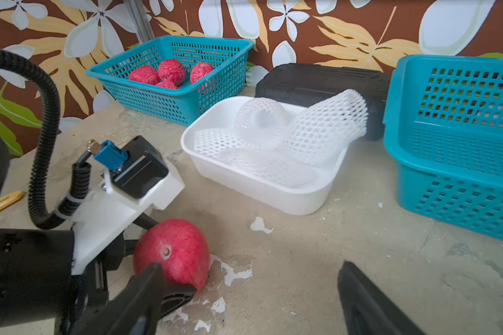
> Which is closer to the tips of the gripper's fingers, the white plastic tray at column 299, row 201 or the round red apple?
the round red apple
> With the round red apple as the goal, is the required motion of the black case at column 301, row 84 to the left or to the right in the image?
left
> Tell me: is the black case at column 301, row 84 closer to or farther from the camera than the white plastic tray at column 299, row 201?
farther
